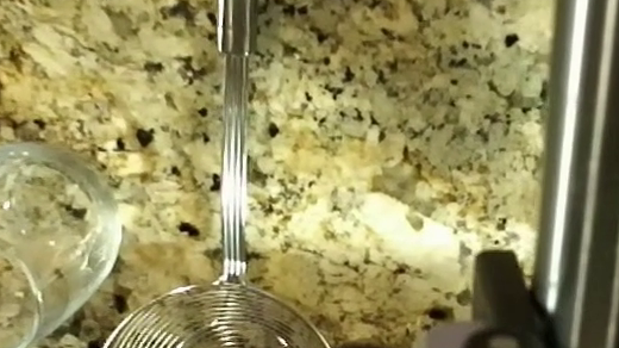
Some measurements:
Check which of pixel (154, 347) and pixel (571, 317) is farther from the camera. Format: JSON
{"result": "pixel (154, 347)"}
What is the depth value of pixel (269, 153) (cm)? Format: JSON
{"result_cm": 45.8}
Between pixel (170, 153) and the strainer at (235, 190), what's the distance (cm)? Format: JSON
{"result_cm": 3.8}
